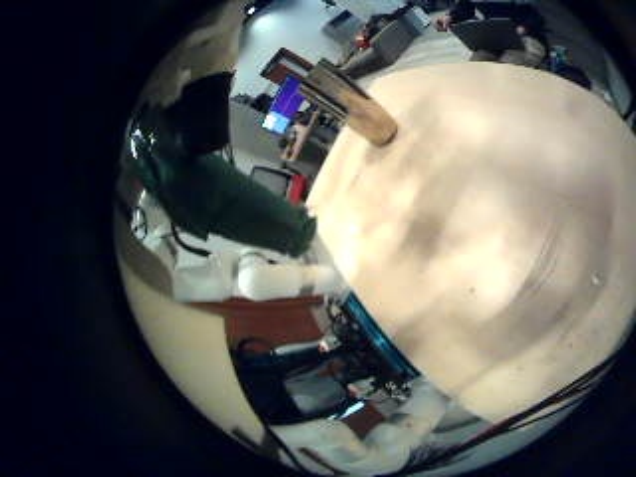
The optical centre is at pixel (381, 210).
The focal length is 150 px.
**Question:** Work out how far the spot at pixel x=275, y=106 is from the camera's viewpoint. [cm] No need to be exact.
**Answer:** 128 cm

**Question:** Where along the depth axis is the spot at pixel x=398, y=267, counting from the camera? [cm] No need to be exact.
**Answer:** 31 cm

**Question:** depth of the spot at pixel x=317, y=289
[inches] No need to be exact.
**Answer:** 15 in

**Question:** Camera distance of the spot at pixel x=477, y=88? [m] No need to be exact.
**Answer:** 0.27 m

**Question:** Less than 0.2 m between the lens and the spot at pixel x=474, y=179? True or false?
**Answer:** false

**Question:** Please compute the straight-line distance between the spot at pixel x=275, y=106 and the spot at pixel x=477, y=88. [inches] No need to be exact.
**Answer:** 80 in

